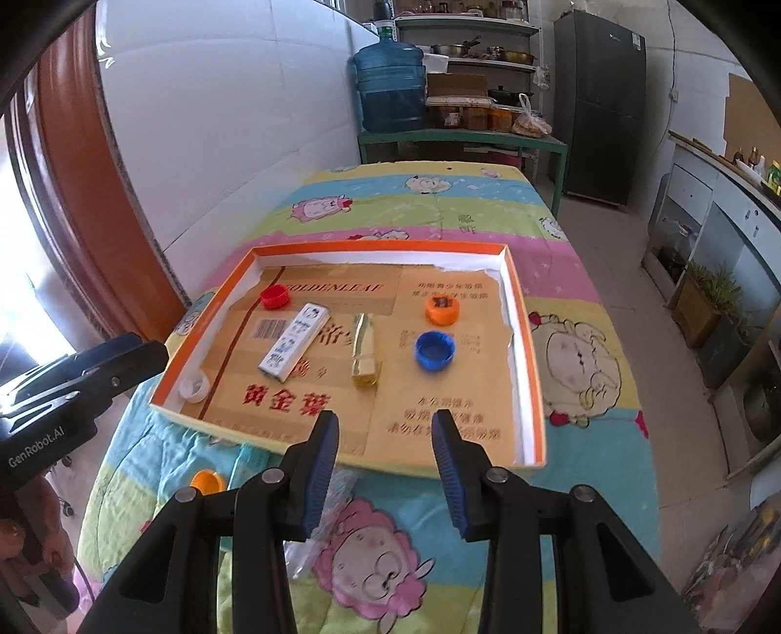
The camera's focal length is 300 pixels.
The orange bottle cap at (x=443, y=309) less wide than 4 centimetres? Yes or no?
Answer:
yes
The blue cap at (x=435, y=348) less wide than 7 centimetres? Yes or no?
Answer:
yes
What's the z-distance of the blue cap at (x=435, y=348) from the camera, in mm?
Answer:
Around 234 millimetres.
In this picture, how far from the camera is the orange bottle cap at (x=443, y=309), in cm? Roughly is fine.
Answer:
That's 25 centimetres.
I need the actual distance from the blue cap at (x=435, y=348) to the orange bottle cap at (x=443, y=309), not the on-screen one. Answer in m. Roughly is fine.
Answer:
roughly 0.04 metres
